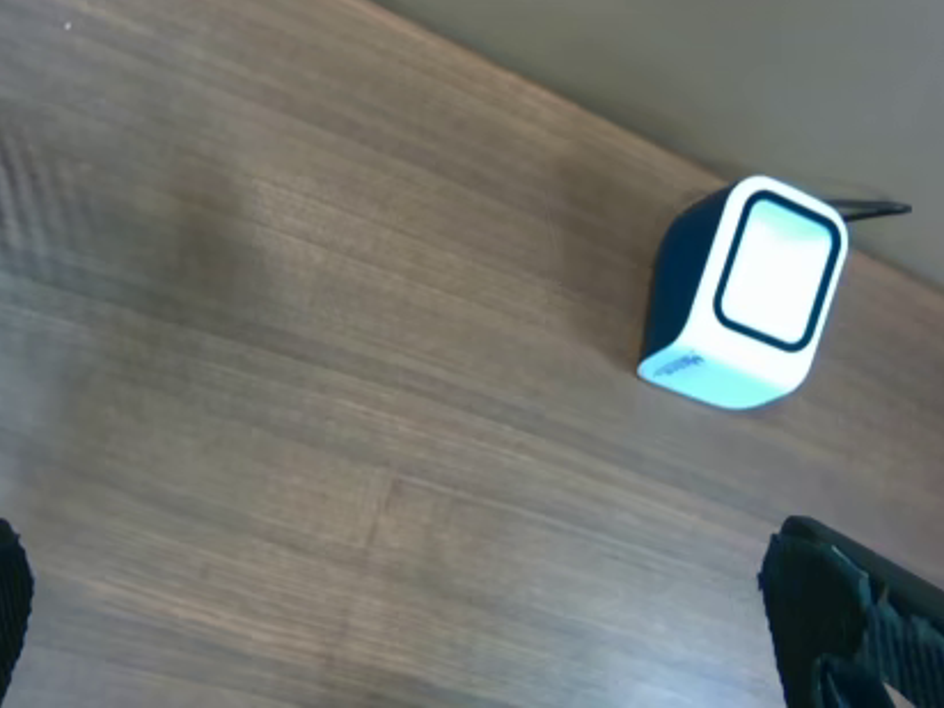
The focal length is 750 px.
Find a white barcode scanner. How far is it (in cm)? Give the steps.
Position in the image: (752, 253)
Edge pixels: (704, 402), (777, 182)
Size in the image = √((777 - 704)² + (402 - 182)²) = 232 px
True size ≈ 14.0 cm
Distance = focal length × true size / size in the image = 750 × 14.0 / 232 = 45.3 cm
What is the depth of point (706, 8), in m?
0.421
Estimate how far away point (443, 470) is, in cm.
41.3
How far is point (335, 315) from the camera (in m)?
0.419
